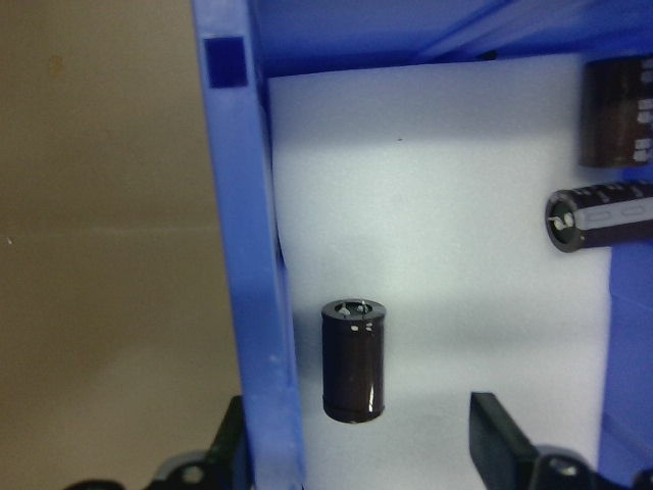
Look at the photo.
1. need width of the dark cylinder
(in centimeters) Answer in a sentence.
The true width of the dark cylinder is 2.9 cm.
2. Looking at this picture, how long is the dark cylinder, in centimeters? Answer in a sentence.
Measured along its longest side, the dark cylinder is about 5.9 cm.
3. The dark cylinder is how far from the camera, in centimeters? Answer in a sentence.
The distance between the lens and the dark cylinder is 22.0 cm.
